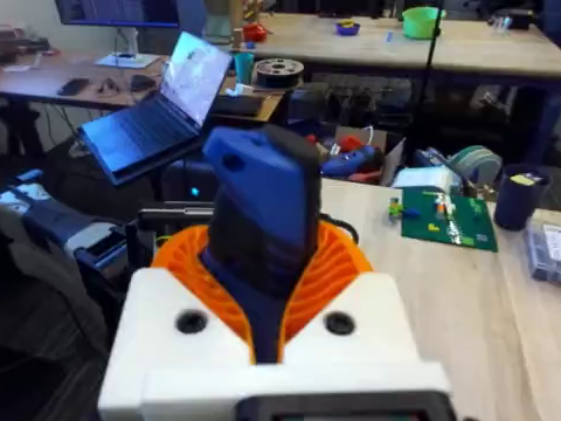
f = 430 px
Operator: Where along the depth axis is the surface at <20, 255>, counting from the camera? Tell me briefly.
Robot: 0.531 m, roughly.
Operator: whether the surface at <554, 30> is farther from the viewer than the surface at <473, 200>
True or false?
Robot: True
Operator: i need the depth for the surface at <47, 216>
Tell me briefly.
Robot: It's 0.478 m away.
Operator: Measure how far the surface at <20, 255> and the surface at <516, 170> are from each other. Tell me briefly.
Robot: About 0.817 m apart.
Operator: In terms of distance to the camera, which is greater: the surface at <444, 114> or the surface at <516, 170>? Tell me briefly.
Robot: The surface at <444, 114>, it's more distant.
Operator: How far off is the surface at <34, 21> from whoever took this picture? Tell me briefly.
Robot: Looks like 2.362 m.
